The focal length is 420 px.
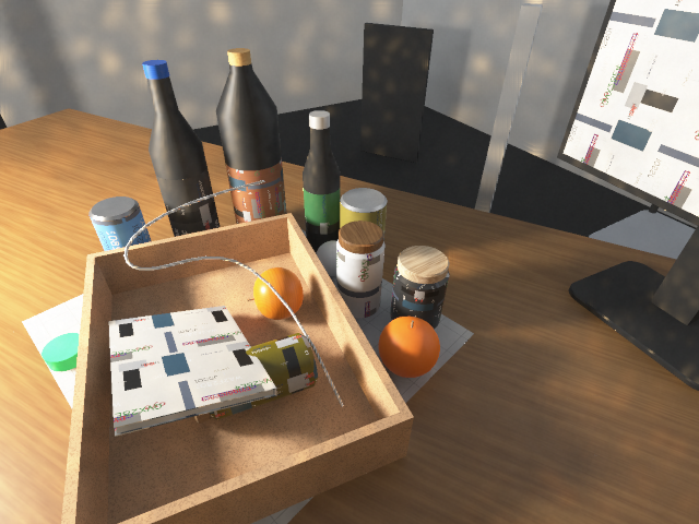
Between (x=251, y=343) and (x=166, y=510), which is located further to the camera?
(x=251, y=343)

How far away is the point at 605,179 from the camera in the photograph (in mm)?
630

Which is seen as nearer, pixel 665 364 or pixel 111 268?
pixel 665 364

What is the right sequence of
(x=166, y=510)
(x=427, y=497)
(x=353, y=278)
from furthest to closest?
(x=353, y=278) → (x=427, y=497) → (x=166, y=510)

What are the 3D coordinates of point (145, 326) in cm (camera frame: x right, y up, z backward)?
(-24.6, -7.9, -50.7)

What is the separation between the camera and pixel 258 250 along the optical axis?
0.69m

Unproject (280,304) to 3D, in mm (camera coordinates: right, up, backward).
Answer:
(-92, -56, -555)

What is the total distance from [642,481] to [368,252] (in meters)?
0.38

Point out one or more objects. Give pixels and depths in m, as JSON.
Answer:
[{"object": "bottle", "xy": [250, 142], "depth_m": 0.603}, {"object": "jar", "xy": [419, 284], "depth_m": 0.528}]

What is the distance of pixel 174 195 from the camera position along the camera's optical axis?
632mm

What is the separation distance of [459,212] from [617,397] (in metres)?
0.44

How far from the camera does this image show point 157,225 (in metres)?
0.79

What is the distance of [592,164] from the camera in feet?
2.10

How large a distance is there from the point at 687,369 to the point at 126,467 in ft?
2.20

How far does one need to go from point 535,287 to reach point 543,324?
0.269ft

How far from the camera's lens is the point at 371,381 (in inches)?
18.34

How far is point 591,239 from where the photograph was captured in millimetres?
772

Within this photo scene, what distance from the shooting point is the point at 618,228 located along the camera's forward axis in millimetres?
1608
